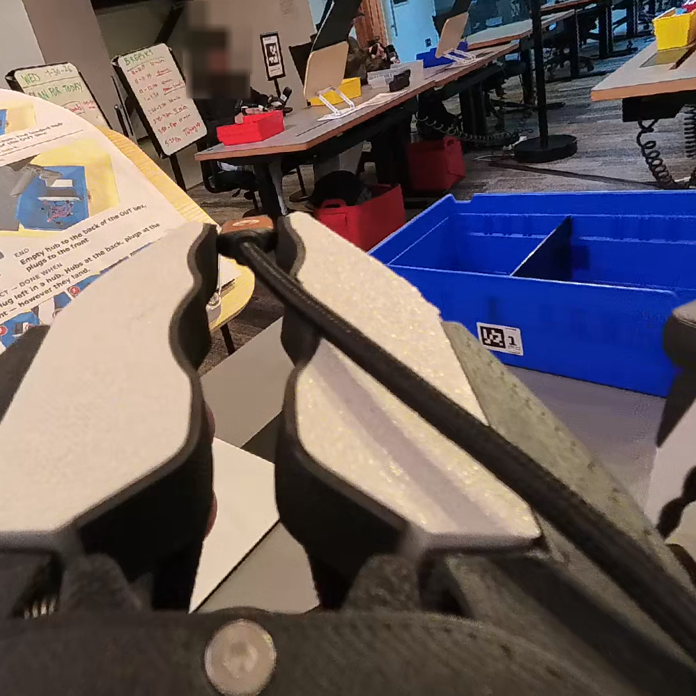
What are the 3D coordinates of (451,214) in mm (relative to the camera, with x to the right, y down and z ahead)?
(127, -177, 740)

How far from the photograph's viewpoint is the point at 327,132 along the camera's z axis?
2373 mm

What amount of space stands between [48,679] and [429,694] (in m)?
0.032

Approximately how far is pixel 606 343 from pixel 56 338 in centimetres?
49.3

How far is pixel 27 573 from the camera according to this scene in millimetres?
58

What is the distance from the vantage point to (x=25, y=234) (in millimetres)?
372

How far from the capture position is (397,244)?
2.173 feet

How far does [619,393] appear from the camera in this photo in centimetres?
52.5

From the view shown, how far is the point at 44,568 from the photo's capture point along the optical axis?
2.35 inches

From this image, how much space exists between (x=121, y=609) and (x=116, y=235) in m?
0.404

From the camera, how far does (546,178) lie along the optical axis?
3.487 meters

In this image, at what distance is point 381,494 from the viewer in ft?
0.234

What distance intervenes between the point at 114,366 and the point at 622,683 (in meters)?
0.068

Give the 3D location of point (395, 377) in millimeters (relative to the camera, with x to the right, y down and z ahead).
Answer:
(6, 3, 82)

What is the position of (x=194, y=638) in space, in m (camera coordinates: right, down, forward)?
(-0.014, 0.026, 0.053)

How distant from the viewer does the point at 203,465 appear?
0.076 meters
